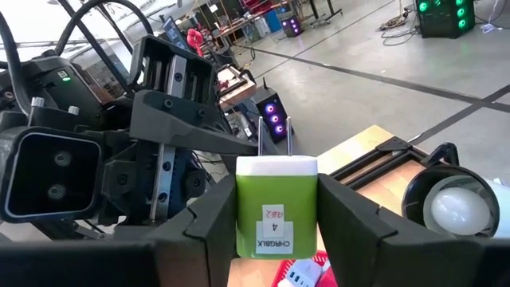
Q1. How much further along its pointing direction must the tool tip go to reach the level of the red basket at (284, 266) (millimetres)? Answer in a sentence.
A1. Along the tool axis, the red basket at (284, 266) sits beyond the tool tip by 269 mm.

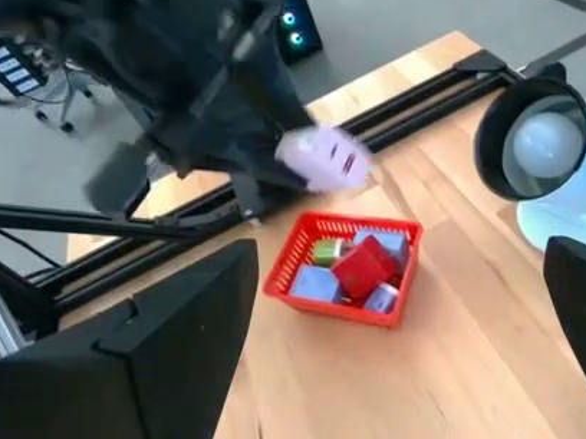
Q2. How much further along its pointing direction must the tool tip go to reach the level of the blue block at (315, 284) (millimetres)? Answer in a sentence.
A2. Along the tool axis, the blue block at (315, 284) sits beyond the tool tip by 344 mm.

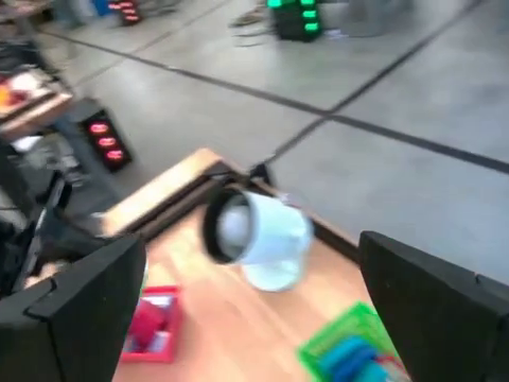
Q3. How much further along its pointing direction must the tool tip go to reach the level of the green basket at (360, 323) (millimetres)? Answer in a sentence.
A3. Along the tool axis, the green basket at (360, 323) sits beyond the tool tip by 263 mm.

